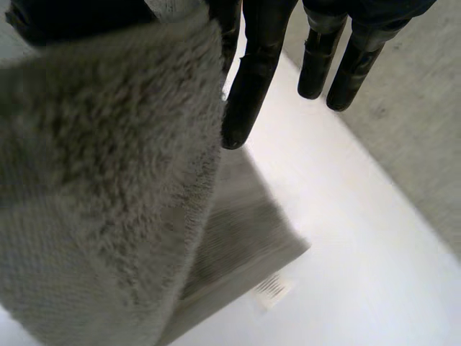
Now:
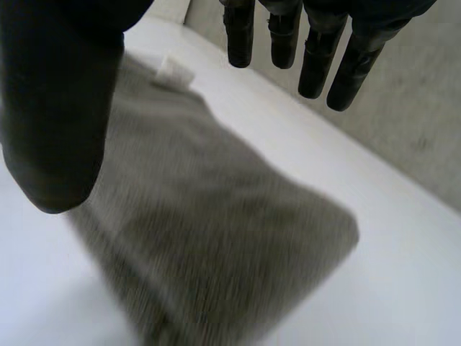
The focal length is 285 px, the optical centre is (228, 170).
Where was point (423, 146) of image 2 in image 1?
[380, 115]
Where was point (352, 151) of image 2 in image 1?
[312, 108]
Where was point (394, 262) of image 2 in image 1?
[297, 209]
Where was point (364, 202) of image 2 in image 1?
[297, 155]
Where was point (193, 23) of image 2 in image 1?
out of view
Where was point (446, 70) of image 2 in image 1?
[419, 40]
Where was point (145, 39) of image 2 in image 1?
out of view
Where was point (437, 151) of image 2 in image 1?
[391, 122]
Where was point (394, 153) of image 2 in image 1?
[353, 117]
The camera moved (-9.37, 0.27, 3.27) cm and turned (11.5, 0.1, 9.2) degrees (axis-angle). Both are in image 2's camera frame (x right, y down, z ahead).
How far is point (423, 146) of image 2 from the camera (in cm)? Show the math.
Match in image 1: (380, 115)
Lens distortion: small
Corrected for the turn = (380, 115) rotated by (-11.5, -0.1, -9.2) degrees = (369, 150)
Shift in x = 369 − 423 = -54 px
Pixels from centre = 369 − 228 = 141 px
Depth = (focal length × move right − pixels from centre × move ahead) / shift = (285 × (-9.37) − 141 × 3.27) / (-54) = (-2670.45 − 461.07) / (-54) = -3131.52 / (-54) = 58.0 cm
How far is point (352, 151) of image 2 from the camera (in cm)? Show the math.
Match in image 1: (312, 108)
Lens distortion: small
Corrected for the turn = (312, 108) rotated by (-11.5, -0.1, -9.2) degrees = (303, 154)
Shift in x = 303 − 352 = -49 px
Pixels from centre = 303 − 228 = 75 px
Depth = (focal length × move right − pixels from centre × move ahead) / shift = (285 × (-9.37) − 75 × 3.27) / (-49) = (-2670.45 − 245.25) / (-49) = -2915.7 / (-49) = 59.5 cm
